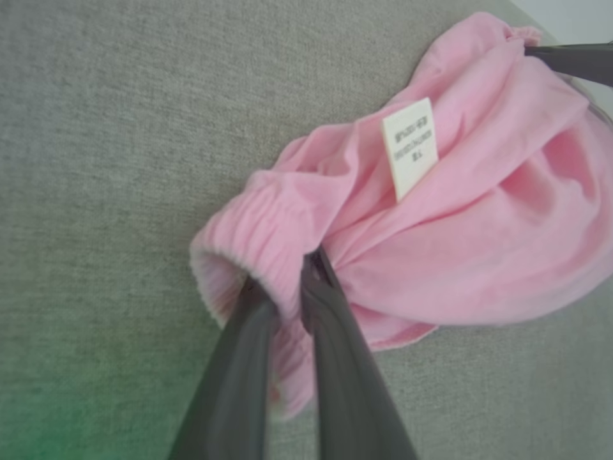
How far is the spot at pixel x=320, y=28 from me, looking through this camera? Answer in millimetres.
About 125 millimetres.
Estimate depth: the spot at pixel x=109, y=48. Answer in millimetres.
Looks like 84 millimetres.
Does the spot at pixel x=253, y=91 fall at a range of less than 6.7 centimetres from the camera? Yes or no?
no
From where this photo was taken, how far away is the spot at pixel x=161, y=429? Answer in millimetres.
Its depth is about 84 millimetres.
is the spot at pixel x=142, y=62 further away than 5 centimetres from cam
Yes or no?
yes
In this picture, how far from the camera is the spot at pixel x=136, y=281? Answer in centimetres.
About 8.3 centimetres from the camera.
